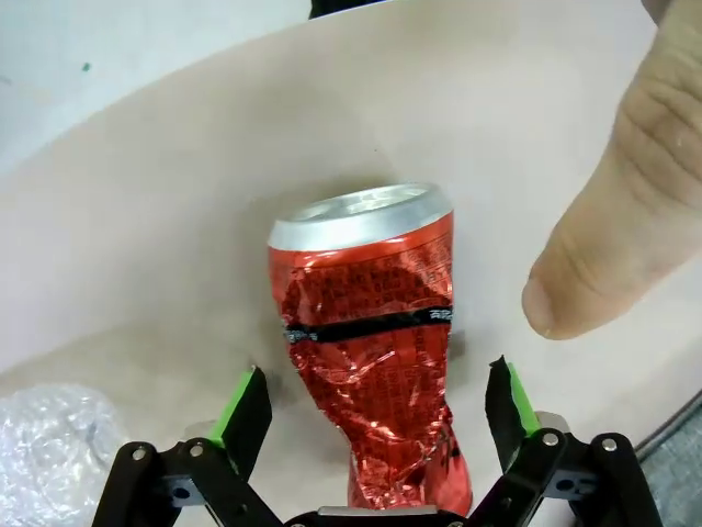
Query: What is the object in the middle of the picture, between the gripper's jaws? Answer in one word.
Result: Can
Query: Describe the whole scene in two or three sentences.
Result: A crushed red can with a silver rim and a black stripe sits on a pale surface, between the two black and green jaws of a gripper. A person's finger or thumb reaches in from the right. Some crumpled clear plastic is at the lower left.
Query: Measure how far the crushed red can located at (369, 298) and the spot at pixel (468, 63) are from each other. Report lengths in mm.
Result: 92mm
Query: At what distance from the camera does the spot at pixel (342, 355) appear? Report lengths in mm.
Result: 104mm
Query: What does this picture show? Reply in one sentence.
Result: It shows a gripper's open jaws around a crumpled red drink can on a pale surface, with part of someone's hand close by.
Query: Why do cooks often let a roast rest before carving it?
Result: So it keeps more of its juices
